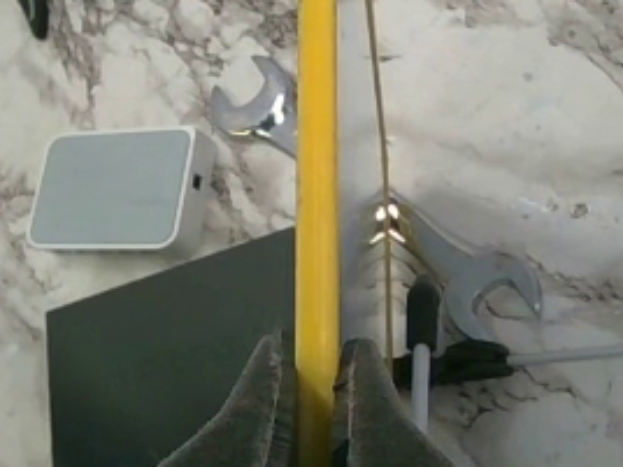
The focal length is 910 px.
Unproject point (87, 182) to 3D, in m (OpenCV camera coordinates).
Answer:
(-0.125, -0.028, 0.517)

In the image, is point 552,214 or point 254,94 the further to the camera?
point 254,94

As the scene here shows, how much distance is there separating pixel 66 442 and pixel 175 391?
69mm

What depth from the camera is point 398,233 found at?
17.36 inches

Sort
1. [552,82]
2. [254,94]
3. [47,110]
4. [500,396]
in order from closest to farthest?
1. [500,396]
2. [552,82]
3. [254,94]
4. [47,110]

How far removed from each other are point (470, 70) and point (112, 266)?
0.738ft

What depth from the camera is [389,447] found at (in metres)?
0.095

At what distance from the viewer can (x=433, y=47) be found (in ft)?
1.537

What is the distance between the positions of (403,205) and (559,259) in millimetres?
82

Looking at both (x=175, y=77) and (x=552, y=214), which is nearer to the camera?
(x=552, y=214)

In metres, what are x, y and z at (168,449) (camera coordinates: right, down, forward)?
(-0.068, 0.103, 0.439)

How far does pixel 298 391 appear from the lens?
11.7cm

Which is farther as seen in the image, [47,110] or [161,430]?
[47,110]

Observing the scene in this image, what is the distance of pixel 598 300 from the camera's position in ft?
1.286

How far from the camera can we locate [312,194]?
0.447 feet

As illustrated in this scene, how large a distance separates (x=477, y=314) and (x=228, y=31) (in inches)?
9.12

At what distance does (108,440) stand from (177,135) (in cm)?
16.3

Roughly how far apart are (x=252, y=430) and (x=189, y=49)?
1.525ft

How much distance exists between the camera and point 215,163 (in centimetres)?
50.8

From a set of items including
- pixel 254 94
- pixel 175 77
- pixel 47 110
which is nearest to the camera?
pixel 254 94

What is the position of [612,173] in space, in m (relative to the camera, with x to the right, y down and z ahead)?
(0.137, -0.027, 0.406)

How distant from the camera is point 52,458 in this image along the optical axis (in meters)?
0.469

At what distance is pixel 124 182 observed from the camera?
505 millimetres
